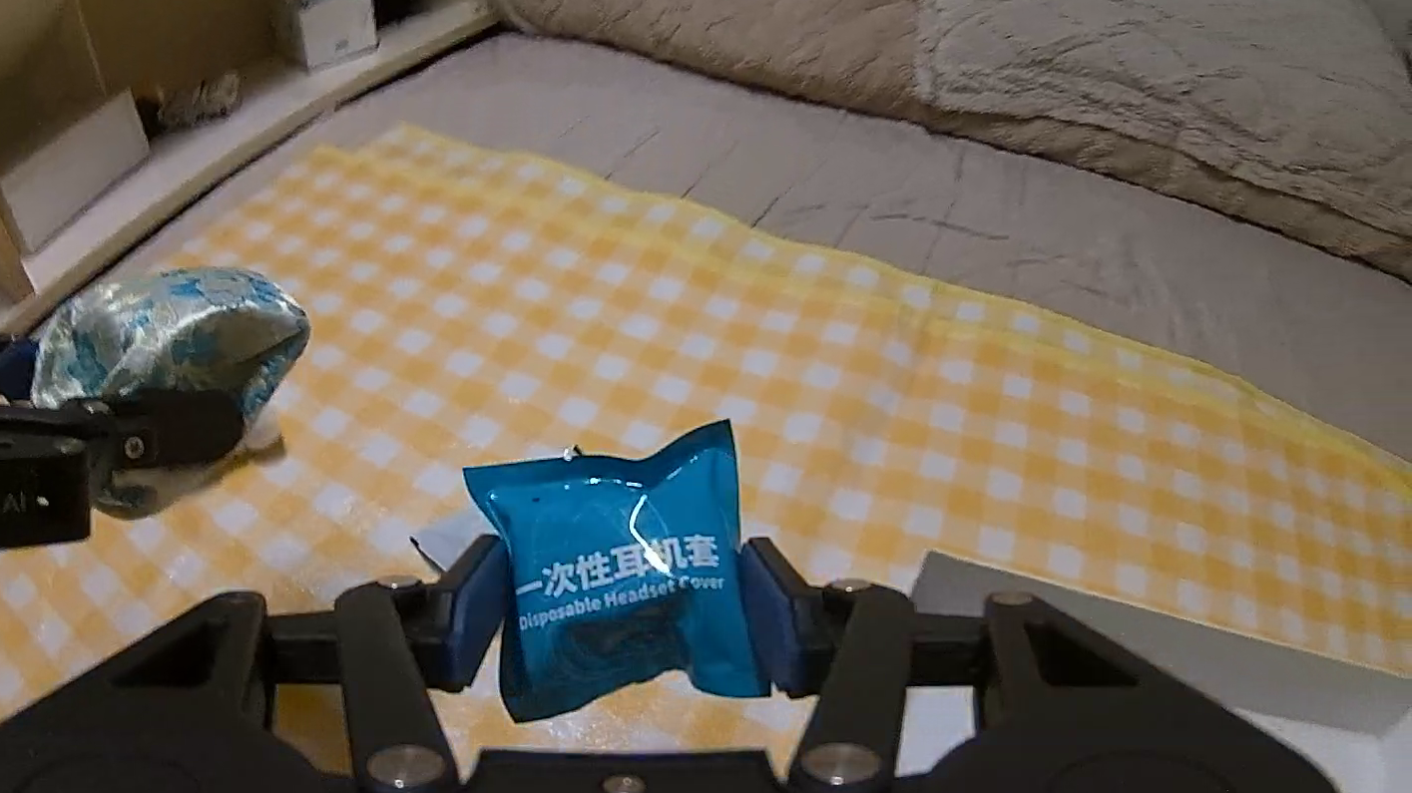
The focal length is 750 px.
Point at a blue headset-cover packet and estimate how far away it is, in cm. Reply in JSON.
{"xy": [622, 551], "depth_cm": 13.4}
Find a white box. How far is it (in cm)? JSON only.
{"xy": [322, 20], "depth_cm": 71.7}
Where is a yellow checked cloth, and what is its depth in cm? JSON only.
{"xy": [494, 303], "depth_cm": 48.3}
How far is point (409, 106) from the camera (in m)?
0.704
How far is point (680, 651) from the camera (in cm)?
13.4
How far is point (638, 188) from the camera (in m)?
0.591
